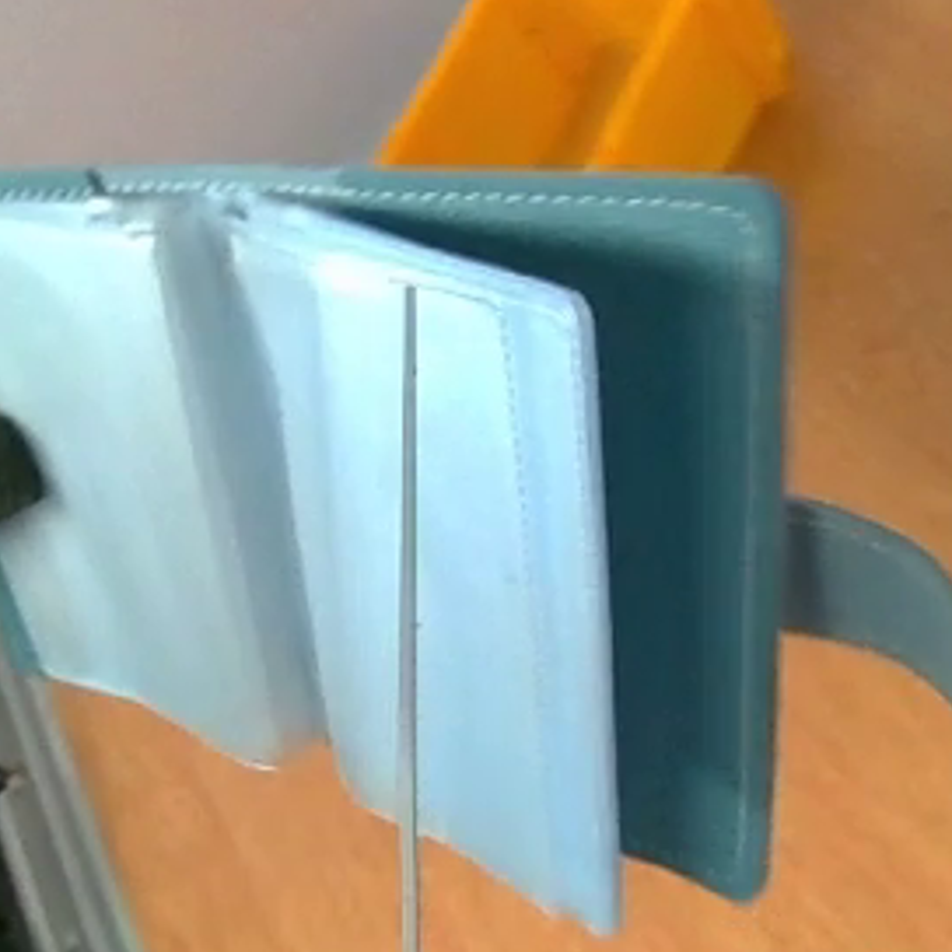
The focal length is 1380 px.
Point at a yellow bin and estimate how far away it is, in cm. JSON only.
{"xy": [600, 22], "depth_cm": 62.7}
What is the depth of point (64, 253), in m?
0.196
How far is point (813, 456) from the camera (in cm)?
49.1
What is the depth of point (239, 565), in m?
0.211
